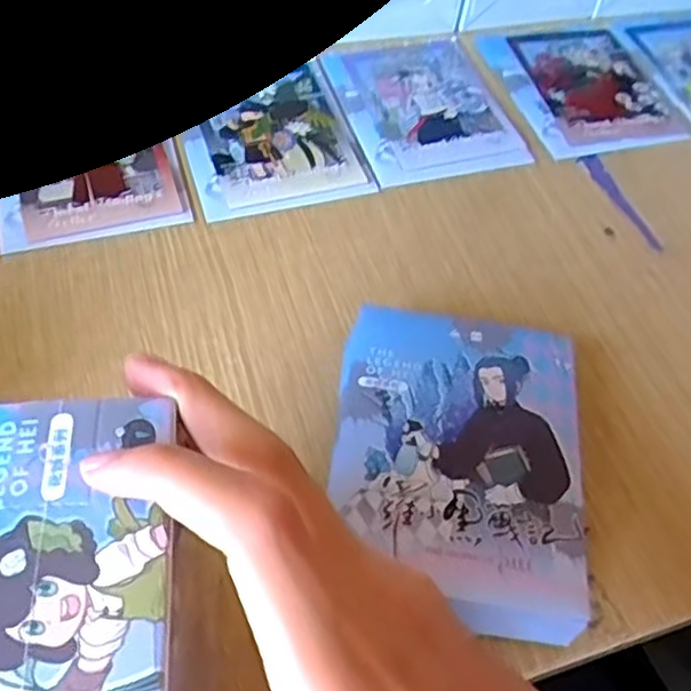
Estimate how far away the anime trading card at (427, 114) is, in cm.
50.4
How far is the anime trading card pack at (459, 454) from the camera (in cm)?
33.9
